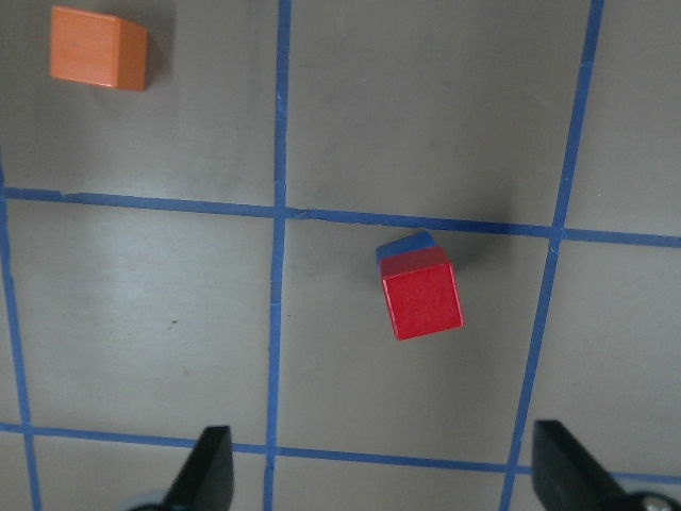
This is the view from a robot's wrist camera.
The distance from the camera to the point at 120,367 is 47.1cm.
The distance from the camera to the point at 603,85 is 39.0cm.
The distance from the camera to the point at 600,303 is 43.8cm.
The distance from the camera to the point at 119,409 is 48.4cm.
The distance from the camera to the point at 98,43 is 34.8cm.
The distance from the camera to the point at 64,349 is 46.8cm.
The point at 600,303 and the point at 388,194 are 21.3cm apart.
